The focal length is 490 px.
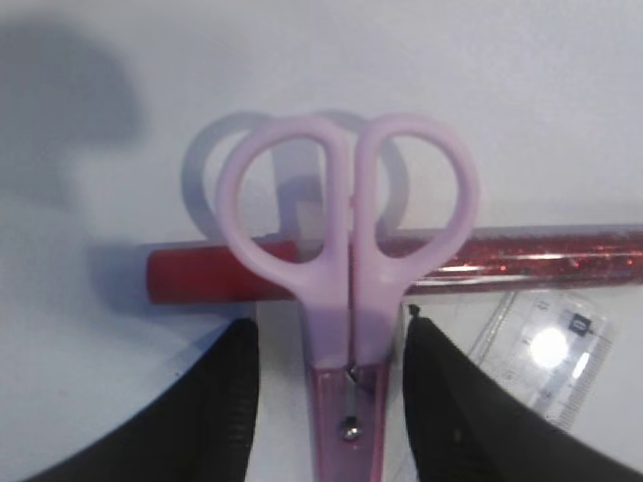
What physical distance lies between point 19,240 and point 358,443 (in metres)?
0.090

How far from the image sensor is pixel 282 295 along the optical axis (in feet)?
0.362

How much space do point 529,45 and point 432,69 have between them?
0.025 meters

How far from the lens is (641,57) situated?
0.410 feet

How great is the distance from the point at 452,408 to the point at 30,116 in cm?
10.5

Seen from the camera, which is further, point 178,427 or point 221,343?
point 221,343

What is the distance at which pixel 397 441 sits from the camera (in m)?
0.130

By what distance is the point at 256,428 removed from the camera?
125 millimetres

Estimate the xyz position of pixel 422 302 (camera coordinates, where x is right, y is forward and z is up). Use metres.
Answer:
(0.026, 0.128, -0.020)

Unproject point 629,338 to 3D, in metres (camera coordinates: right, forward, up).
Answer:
(0.083, 0.135, -0.031)

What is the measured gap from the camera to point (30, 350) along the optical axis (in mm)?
116

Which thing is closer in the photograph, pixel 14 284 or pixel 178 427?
pixel 178 427

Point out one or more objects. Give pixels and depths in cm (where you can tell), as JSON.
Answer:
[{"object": "red glue pen", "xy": [532, 262], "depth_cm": 11.7}, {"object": "scissors", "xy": [347, 272], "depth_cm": 10.2}, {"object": "clear ruler", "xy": [548, 351]}]

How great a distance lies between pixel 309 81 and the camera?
11.6cm

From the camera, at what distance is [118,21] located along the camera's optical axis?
4.28 inches

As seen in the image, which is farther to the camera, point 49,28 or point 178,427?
point 49,28

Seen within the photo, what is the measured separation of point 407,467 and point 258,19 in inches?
4.63

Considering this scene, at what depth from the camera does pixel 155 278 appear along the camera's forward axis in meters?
0.107
